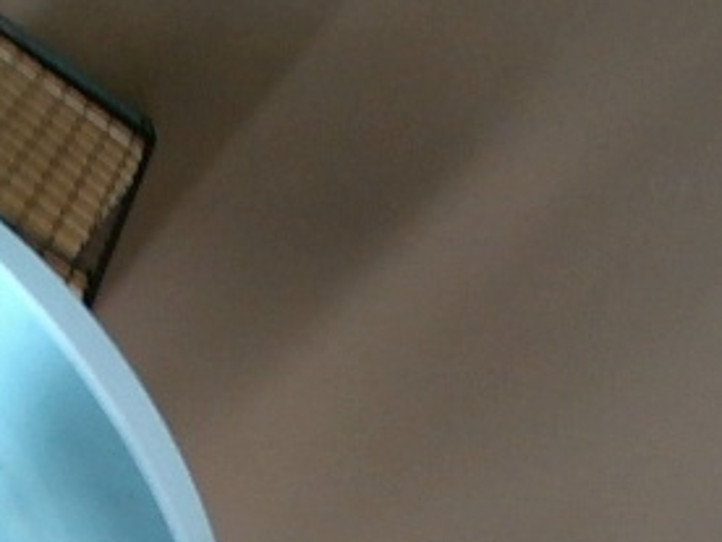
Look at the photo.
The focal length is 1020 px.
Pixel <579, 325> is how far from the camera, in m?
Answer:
The estimated depth of pixel <579, 325> from the camera is 0.557 m.
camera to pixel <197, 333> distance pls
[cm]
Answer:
The depth of pixel <197, 333> is 55.7 cm.
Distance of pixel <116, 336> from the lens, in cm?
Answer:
The camera sees pixel <116, 336> at a depth of 55.7 cm.
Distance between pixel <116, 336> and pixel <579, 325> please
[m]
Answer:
A straight line from pixel <116, 336> to pixel <579, 325> would be 0.255 m long.
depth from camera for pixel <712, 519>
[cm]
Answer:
The estimated depth of pixel <712, 519> from the camera is 62.8 cm.
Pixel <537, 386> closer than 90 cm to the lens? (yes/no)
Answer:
Yes
